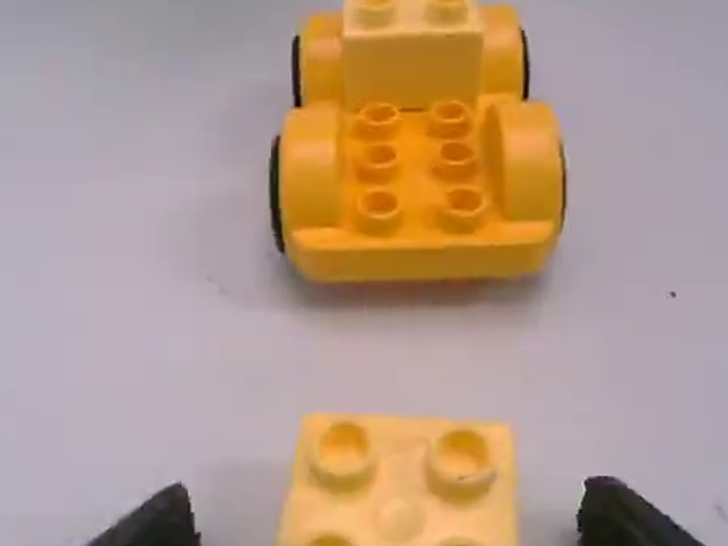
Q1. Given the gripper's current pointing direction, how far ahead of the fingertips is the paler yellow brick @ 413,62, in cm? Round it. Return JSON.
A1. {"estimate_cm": 8}

